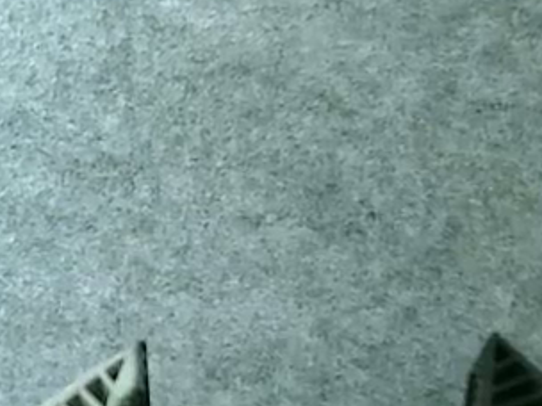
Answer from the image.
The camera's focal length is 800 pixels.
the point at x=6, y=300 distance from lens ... 24 cm
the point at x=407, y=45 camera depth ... 25 cm
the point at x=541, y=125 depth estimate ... 24 cm
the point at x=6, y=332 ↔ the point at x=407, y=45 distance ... 15 cm
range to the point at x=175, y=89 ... 26 cm
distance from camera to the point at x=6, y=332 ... 23 cm
